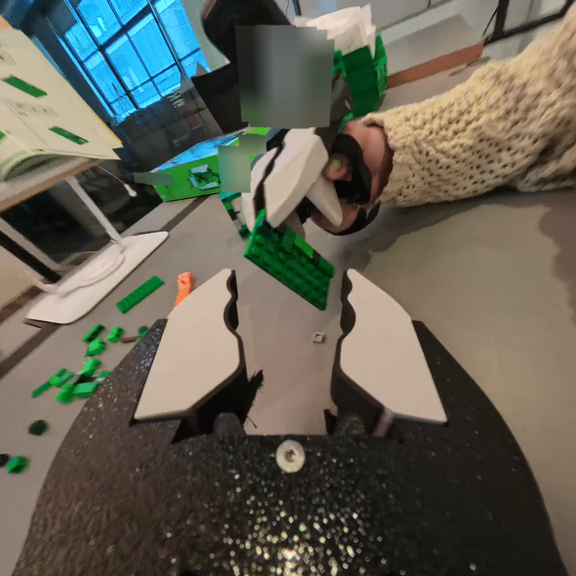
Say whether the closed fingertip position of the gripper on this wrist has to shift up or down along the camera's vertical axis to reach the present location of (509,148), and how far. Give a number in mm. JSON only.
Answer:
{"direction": "up", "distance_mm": 116}

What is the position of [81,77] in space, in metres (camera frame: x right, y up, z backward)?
(-3.490, 3.545, -4.077)

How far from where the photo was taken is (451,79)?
0.58m

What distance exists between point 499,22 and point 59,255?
5.06m

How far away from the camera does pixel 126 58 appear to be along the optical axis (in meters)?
3.96

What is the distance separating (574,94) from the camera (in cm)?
18.3

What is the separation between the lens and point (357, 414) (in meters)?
0.07

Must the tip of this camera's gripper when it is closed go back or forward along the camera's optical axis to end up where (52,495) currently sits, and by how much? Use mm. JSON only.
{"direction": "back", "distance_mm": 97}

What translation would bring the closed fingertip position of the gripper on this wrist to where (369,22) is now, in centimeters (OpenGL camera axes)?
(19.3, 62.5, -43.3)

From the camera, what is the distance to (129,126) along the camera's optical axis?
377.0 cm

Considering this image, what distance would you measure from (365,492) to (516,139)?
0.30 meters

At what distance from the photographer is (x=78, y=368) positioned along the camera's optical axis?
0.874 ft

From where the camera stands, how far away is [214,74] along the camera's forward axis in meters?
1.44

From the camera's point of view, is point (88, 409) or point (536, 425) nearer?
point (88, 409)

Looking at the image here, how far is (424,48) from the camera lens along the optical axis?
2.739ft

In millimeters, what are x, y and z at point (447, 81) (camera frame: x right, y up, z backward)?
(384, 497, -581)

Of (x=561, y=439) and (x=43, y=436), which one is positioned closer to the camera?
(x=561, y=439)

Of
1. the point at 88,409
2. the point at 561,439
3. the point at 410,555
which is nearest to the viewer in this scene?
the point at 410,555

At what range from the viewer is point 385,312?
0.09 metres

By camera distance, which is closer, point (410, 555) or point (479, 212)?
point (410, 555)

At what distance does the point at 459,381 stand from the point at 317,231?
10.36 inches

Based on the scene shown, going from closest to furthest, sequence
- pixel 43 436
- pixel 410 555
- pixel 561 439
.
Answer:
pixel 410 555 → pixel 561 439 → pixel 43 436

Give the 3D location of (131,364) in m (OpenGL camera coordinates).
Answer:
(-0.047, -0.023, -0.073)

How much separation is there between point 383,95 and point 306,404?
0.87 metres

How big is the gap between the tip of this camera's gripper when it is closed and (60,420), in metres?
0.26

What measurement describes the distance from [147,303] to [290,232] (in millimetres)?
264

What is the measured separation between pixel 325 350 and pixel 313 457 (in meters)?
0.14
